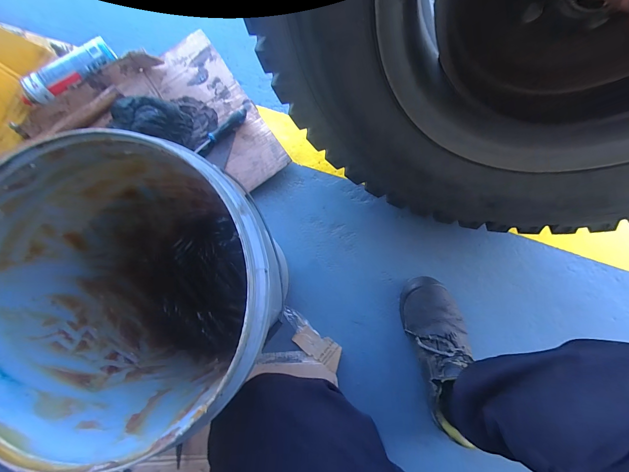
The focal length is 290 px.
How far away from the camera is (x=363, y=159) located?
474 mm

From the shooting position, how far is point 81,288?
1.419 feet

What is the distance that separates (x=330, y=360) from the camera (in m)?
0.589

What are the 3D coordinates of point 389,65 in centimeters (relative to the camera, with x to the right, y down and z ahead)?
(9.1, -20.7, 35.6)

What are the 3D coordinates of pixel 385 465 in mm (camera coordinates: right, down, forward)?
(85, 275, 352)

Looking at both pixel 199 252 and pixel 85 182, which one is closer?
pixel 85 182

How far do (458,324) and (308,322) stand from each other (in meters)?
0.287

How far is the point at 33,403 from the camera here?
302 millimetres

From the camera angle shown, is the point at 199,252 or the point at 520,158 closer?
the point at 520,158

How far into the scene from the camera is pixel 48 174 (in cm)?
32.0

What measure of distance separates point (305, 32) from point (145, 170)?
0.837 ft

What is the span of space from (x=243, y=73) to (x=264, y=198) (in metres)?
0.335

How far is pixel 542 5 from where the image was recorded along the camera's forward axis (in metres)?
0.346

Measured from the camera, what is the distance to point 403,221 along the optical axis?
2.057 feet

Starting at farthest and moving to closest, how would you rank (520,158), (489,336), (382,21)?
(489,336) > (520,158) > (382,21)

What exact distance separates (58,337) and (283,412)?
30.2 cm

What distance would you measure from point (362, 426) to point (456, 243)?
1.327 feet

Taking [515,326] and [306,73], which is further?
[515,326]

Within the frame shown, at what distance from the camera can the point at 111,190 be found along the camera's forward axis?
1.333ft

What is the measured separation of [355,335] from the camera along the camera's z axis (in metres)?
0.612

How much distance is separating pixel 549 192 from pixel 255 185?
0.522 m

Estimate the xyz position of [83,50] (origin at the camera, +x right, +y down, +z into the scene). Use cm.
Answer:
(-55.2, -44.3, 70.3)

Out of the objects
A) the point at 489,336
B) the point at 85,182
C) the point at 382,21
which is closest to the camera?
the point at 382,21
